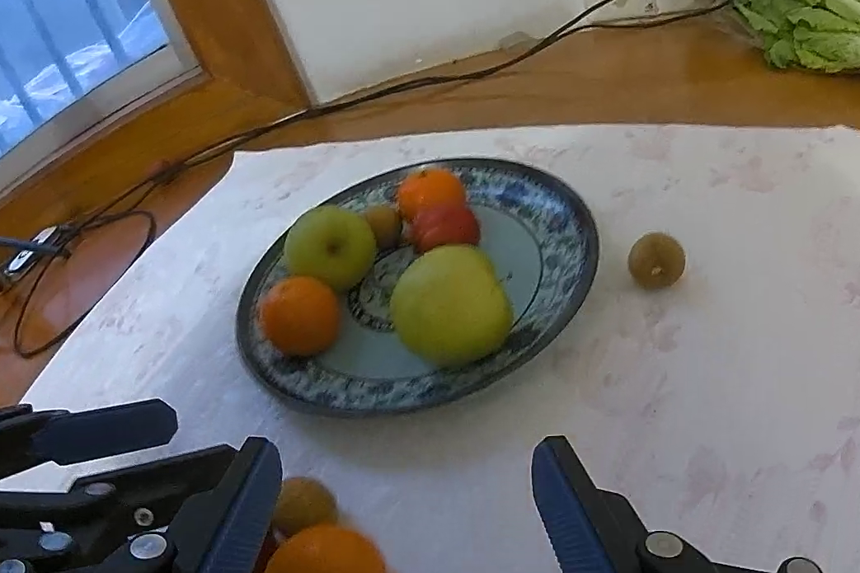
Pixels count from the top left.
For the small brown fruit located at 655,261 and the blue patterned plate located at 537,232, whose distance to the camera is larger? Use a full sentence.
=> Of the small brown fruit located at 655,261 and the blue patterned plate located at 537,232, the one sitting further away is the blue patterned plate.
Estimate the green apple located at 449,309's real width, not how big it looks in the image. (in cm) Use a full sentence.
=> A grasp on the green apple located at 449,309 requires a jaw opening of about 4.1 centimetres.
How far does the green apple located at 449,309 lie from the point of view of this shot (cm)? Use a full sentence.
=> In this image, the depth of the green apple located at 449,309 is roughly 17.3 centimetres.
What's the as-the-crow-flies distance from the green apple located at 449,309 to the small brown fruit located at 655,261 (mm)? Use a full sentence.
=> As the crow flies, the green apple located at 449,309 to the small brown fruit located at 655,261 is 90 millimetres.
